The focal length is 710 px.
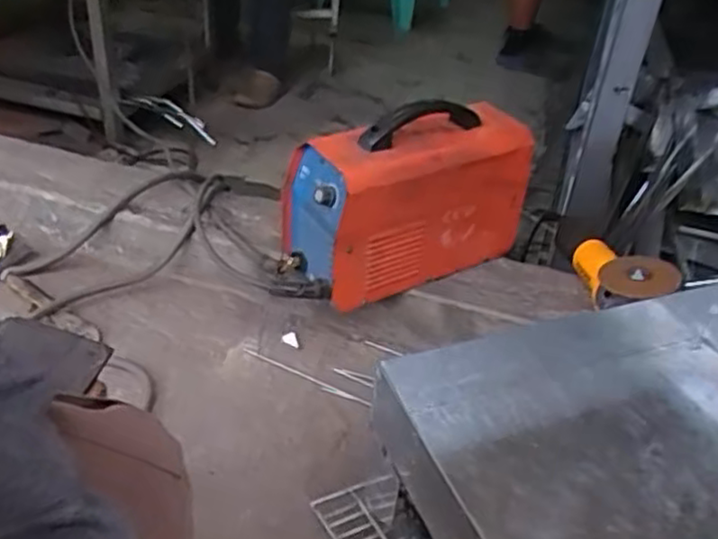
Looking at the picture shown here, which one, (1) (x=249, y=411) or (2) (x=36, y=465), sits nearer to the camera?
(2) (x=36, y=465)

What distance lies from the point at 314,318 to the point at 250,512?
34.8 cm

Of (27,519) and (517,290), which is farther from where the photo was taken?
(517,290)

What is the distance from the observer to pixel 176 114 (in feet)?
6.416

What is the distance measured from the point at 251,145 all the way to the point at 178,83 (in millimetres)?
339

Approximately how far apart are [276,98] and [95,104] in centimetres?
66.2

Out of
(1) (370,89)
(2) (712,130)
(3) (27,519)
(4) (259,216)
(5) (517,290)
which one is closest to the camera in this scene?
(3) (27,519)

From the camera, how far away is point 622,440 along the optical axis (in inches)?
23.10

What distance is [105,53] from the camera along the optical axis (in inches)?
75.64

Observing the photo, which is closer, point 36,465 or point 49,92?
point 36,465

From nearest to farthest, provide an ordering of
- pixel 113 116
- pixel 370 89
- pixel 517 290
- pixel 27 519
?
pixel 27 519, pixel 517 290, pixel 113 116, pixel 370 89

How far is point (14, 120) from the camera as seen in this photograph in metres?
2.136

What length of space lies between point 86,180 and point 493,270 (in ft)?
2.229

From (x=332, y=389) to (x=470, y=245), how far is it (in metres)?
0.289

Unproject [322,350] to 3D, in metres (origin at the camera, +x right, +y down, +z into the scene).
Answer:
(-0.056, 0.122, 1.063)

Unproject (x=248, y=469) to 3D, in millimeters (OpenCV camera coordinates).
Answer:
(-137, 247, 869)

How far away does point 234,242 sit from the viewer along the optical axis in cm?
107.6

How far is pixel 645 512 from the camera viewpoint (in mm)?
529

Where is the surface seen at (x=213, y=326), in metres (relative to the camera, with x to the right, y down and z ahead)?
(-0.222, 0.087, 1.075)

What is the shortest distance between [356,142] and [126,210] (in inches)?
16.61

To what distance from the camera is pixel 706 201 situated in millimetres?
1635

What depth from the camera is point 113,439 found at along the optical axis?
320 millimetres

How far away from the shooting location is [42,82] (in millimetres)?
2055
